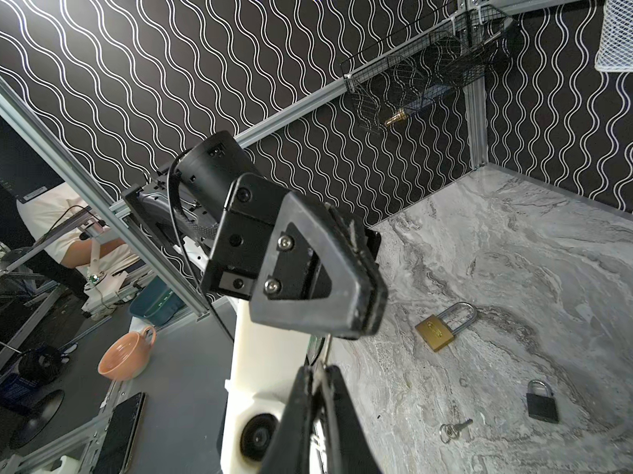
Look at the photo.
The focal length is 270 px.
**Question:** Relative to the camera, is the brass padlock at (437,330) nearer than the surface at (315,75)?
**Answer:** Yep

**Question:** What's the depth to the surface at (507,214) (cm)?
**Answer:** 65.6 cm

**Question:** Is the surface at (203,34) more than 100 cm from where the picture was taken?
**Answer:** Nope

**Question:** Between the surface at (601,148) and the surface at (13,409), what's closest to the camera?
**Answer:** The surface at (601,148)

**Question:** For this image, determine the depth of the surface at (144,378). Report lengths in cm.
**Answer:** 74.3 cm

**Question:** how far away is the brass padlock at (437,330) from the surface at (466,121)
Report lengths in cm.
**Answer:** 64.9 cm

